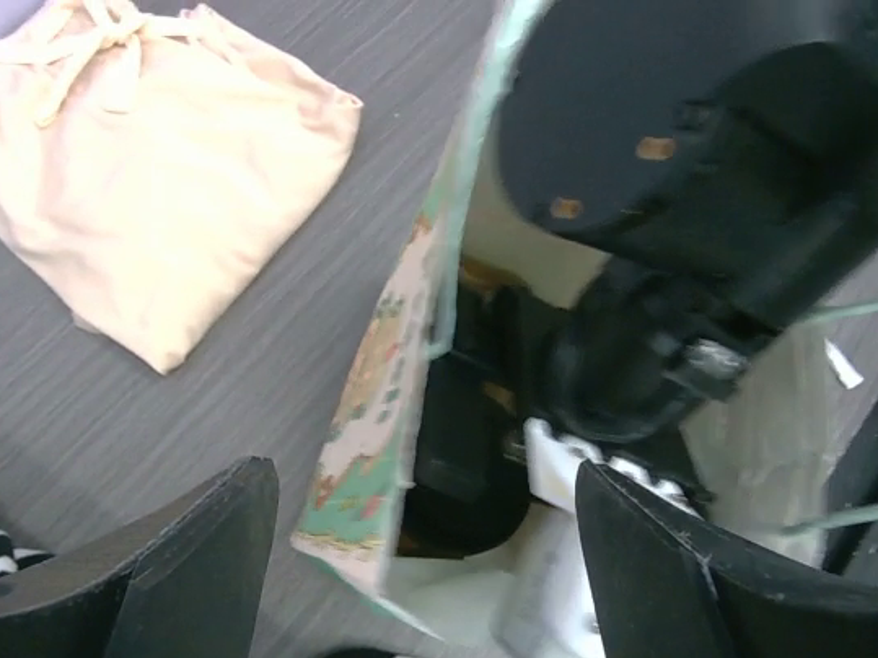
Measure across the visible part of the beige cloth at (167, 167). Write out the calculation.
Physical size ≈ 26.5 cm
Endpoints: (13, 35), (270, 256)
Size in pixels = sqrt((270 - 13)^2 + (256 - 35)^2) = 339 px
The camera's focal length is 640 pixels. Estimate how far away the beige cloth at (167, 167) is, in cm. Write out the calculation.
Distance = focal length * physical size / size in pixels = 640 * 26.5 / 339 = 50.0 cm
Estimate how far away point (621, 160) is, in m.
0.121
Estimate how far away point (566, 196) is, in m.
0.130
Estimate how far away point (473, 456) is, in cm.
20.6
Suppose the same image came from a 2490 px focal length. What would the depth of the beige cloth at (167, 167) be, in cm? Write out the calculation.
Distance = focal length * physical size / size in pixels = 2490 * 26.5 / 339 = 194.6 cm
